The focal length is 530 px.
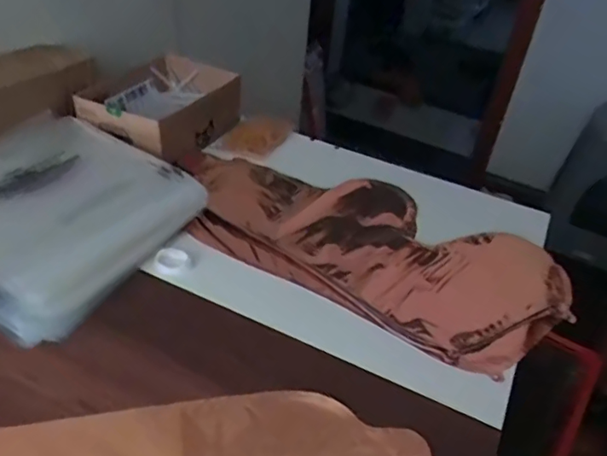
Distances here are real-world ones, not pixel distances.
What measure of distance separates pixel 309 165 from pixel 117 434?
0.50 m

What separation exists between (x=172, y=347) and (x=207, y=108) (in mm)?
342

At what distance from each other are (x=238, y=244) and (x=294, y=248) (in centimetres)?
5.8

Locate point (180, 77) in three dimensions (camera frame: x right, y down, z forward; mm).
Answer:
(-173, -212, 759)

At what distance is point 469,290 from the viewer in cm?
52.7

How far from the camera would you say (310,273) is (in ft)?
1.74

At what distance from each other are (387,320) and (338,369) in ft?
0.24

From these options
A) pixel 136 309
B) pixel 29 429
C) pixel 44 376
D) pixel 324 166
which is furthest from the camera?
pixel 324 166

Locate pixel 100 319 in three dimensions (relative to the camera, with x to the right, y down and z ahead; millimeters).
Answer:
(-175, 79, 458)

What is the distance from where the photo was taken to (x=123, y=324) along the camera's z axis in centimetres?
45.8

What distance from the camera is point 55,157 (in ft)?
1.87

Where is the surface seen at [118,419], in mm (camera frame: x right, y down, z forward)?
(-132, 137, 379)

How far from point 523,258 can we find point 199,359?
35.5 cm

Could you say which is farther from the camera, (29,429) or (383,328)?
(383,328)

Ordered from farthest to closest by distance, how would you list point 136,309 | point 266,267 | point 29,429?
point 266,267 → point 136,309 → point 29,429

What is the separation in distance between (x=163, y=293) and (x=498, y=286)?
1.074ft

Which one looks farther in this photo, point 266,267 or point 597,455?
point 597,455

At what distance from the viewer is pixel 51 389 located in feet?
1.30

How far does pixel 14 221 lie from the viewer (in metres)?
0.49

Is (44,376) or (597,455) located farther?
(597,455)

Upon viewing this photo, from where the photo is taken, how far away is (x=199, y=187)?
0.57 metres

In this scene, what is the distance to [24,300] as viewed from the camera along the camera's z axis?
438mm

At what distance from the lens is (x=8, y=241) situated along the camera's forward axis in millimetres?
474
